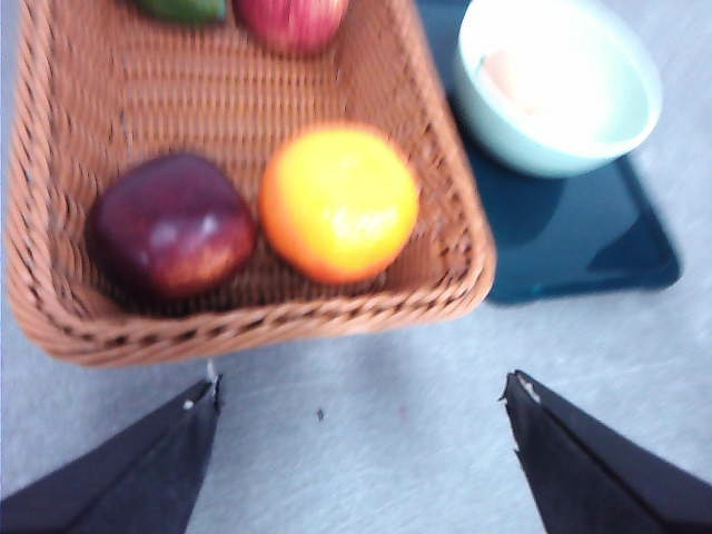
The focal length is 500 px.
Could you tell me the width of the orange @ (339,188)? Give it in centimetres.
7.3 cm

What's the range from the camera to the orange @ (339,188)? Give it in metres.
0.222 m

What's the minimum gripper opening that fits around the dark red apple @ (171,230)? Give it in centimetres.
5.9 cm

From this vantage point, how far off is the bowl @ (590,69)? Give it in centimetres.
37.5 cm

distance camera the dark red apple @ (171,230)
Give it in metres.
0.196 m

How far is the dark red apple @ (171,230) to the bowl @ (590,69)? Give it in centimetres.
32.6 cm

